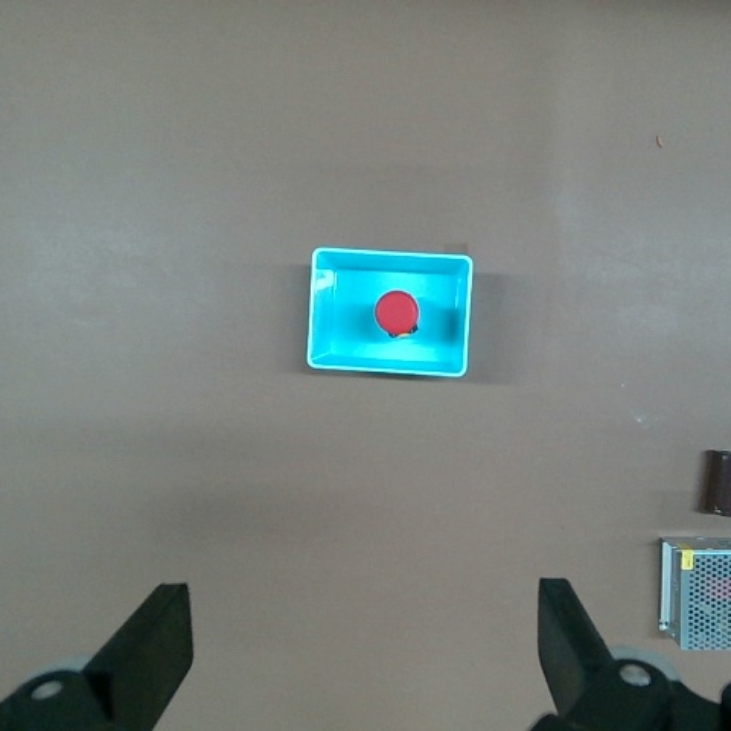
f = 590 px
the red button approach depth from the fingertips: 38 cm
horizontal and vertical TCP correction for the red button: 0 cm to the right, 8 cm up
